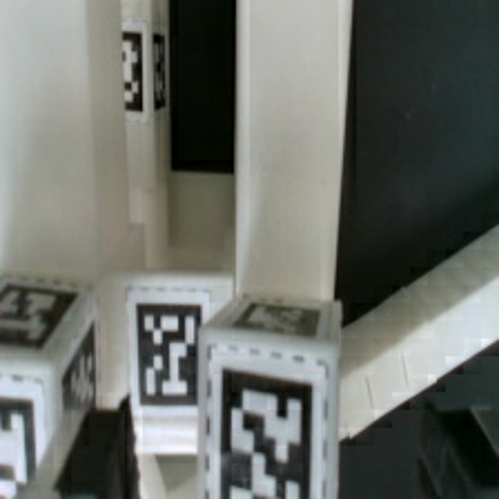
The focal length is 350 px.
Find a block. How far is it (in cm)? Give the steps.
Location: (268, 368)
Opposite edges: (200, 397), (336, 399)
Apparent size = √((336 - 200)² + (399 - 397)²) = 136 px
True size ≈ 3.1 cm
Distance = focal length × true size / apparent size = 350 × 3.1 / 136 = 8.0 cm
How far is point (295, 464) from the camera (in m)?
0.078
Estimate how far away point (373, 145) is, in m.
0.203
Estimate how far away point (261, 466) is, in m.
0.080
